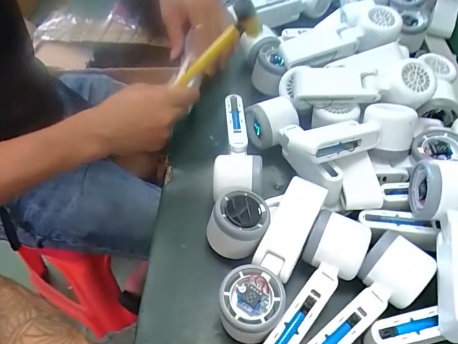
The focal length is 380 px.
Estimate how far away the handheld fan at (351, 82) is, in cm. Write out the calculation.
Edge pixels: (286, 82), (437, 84)
True span: about 19.0 cm
Apparent span = sqrt((437 - 286)^2 + (84 - 82)^2) = 151 px
Depth = focal length * true span / apparent span = 380 * 19.0 / 151 = 47.8 cm
